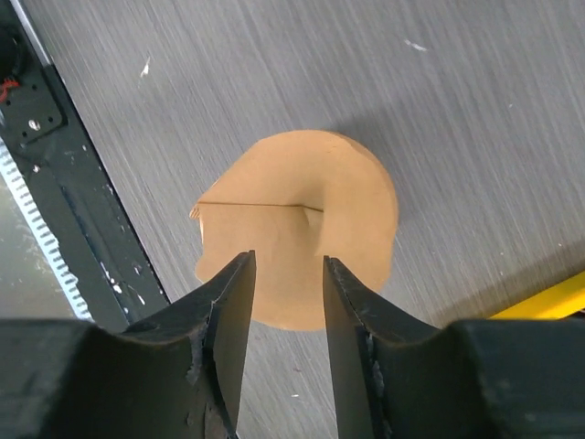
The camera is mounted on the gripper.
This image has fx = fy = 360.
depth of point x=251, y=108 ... 392 mm
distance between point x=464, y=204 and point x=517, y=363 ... 383 mm
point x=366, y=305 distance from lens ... 90 mm
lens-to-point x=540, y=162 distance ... 362 mm
